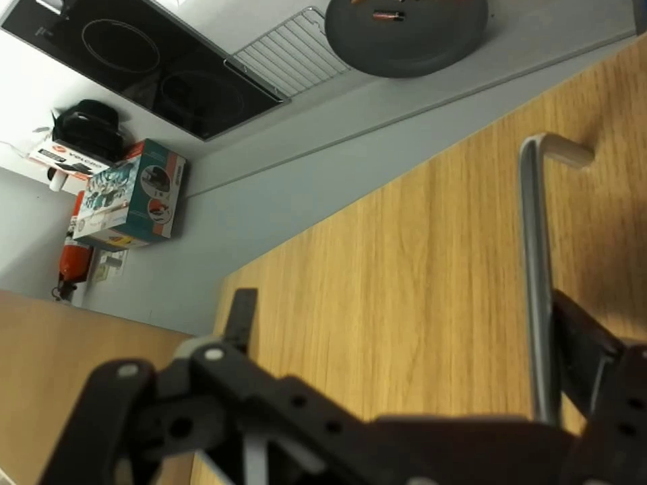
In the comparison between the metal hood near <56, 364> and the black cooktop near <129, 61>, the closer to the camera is the metal hood.
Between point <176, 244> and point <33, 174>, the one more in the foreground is point <176, 244>.
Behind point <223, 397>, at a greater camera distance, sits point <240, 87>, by 93.5 cm.
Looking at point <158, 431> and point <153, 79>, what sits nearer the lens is point <158, 431>.
